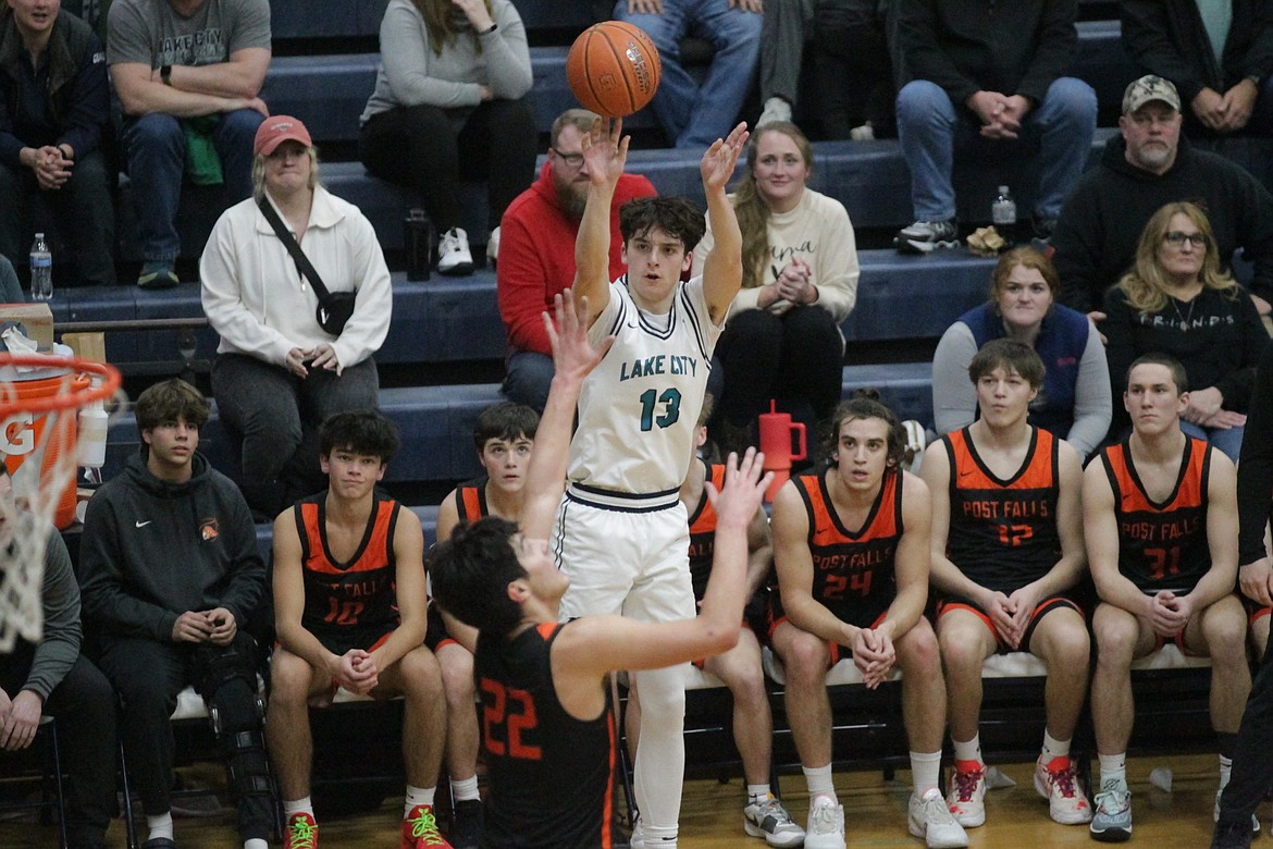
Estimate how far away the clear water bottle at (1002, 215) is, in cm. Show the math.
Opposite edges: (1006, 185), (1006, 245)
Real span ~ 29.3 cm
Span in the image = 245 - 185 = 60 px
Focal length ~ 3510 px
Depth = focal length * real span / span in the image = 3510 * 29.3 / 60 = 1714.0 cm
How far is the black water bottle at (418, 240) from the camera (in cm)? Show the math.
Opposite edges: (417, 208), (420, 281)
Real span ~ 33.6 cm
Span in the image = sqrt((420 - 417)**2 + (281 - 208)**2) = 73 px
Depth = focal length * real span / span in the image = 3510 * 33.6 / 73 = 1615.6 cm
